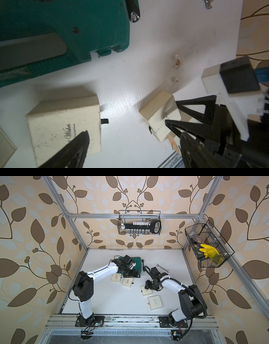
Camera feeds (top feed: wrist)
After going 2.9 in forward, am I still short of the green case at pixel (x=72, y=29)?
no
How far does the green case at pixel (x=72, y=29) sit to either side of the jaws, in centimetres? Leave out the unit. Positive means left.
5.9
